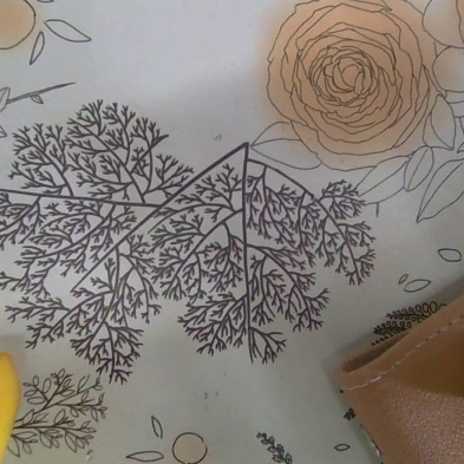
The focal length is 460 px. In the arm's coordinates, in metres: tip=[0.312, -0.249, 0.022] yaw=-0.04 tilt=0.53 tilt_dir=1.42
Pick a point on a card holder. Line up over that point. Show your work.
Card holder: pixel (406, 385)
Going straight down, the gripper lands at: (243, 361)
Error right in the picture ≈ 0.034 m
Error up in the picture ≈ -0.005 m
Picture right, in the arm's axes = (cos(yaw), sin(yaw)) = (cos(-0.04), sin(-0.04)) = (0.999, -0.040)
Picture up, in the arm's axes = (-sin(yaw), cos(yaw)) = (0.040, 0.999)
Move = error right × picture right + error up × picture up = 0.034 × (0.999, -0.040) + (-0.005) × (0.040, 0.999) = (0.034, -0.006) m
Goal = tip + move = (0.312, -0.249) + (0.034, -0.006) = (0.346, -0.255) m
Distance to move = √(0.034² + (-0.006)²) = 0.035 m
Lined up already (within 0.02 m)? 0.035 ≥ 0.02, so no
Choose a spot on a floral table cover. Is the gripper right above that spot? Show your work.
Floral table cover: pixel (181, 159)
Going straight down, the gripper lands at: (243, 361)
Error right in the picture ≈ -0.013 m
Error up in the picture ≈ 0.045 m
Picture right, in the arm's axes = (cos(yaw), sin(yaw)) = (cos(-0.04), sin(-0.04)) = (0.999, -0.040)
Picture up, in the arm's axes = (-sin(yaw), cos(yaw)) = (0.040, 0.999)
Move = error right × picture right + error up × picture up = -0.013 × (0.999, -0.040) + 0.045 × (0.040, 0.999) = (-0.011, 0.045) m
Goal = tip + move = (0.312, -0.249) + (-0.011, 0.045) = (0.301, -0.204) m
Distance to move = √((-0.011)² + 0.045²) = 0.046 m
Lined up (within 0.02 m)? 0.046 ≥ 0.02, so no
